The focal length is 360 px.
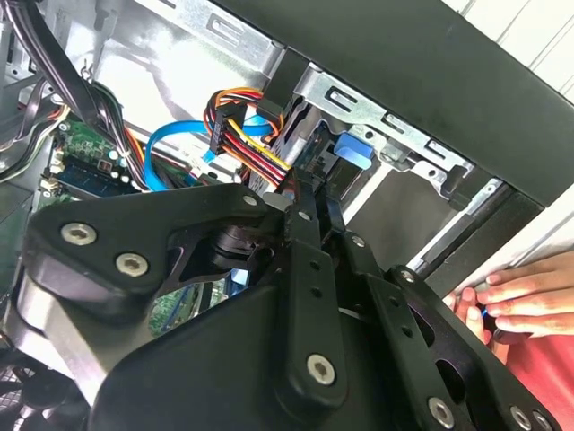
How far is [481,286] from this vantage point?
16.68 inches

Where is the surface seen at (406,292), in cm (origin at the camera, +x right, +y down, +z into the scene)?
(3.9, 2.6, 11.5)

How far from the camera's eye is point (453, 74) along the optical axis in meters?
0.124

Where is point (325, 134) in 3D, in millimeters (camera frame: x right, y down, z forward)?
(18, -35, 160)

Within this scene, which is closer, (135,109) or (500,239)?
(500,239)

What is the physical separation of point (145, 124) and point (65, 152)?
7.2 centimetres

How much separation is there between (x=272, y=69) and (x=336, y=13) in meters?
0.028

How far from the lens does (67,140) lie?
29.7cm

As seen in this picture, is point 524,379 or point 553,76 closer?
point 553,76

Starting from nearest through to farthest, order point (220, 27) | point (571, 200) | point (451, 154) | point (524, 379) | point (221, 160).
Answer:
point (220, 27), point (451, 154), point (221, 160), point (571, 200), point (524, 379)

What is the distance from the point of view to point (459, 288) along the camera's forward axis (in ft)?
1.414

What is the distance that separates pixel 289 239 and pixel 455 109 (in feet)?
0.264

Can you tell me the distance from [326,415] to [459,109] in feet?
0.380

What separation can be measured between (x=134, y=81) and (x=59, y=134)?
7.6 centimetres

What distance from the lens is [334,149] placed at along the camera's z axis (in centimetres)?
15.5

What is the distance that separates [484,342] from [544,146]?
1.158 ft

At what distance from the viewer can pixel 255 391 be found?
6.3 centimetres

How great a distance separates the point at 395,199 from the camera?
249 mm

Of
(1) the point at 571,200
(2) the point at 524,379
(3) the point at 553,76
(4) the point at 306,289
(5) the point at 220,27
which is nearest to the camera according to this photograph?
(4) the point at 306,289

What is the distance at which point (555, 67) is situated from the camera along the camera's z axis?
293mm

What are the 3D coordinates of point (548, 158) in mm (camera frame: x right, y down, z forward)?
(106, -22, 142)

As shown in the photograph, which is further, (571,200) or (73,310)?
(571,200)

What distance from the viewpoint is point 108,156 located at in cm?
30.5
